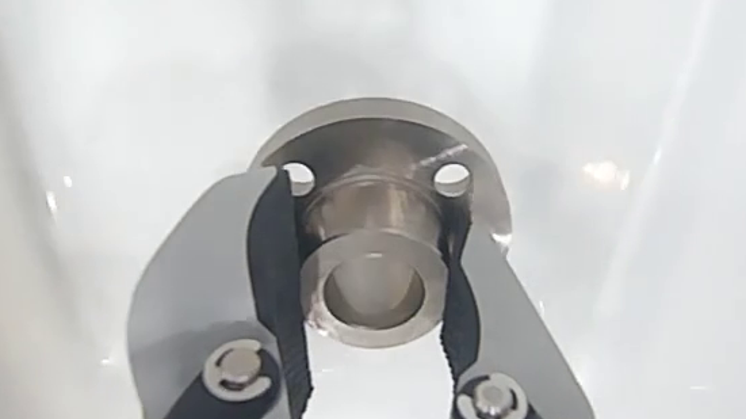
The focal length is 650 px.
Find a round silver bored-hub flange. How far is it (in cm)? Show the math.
Position in the image: (378, 156)
Edge pixels: (355, 100), (430, 329)
Span in the image = sqrt((430 - 355)^2 + (329 - 100)^2) = 241 px
True span: about 4.8 cm
Depth = focal length * true span / span in the image = 650 * 4.8 / 241 = 12.9 cm
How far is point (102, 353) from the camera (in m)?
0.216
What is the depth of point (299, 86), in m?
0.164
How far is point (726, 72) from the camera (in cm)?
16.1
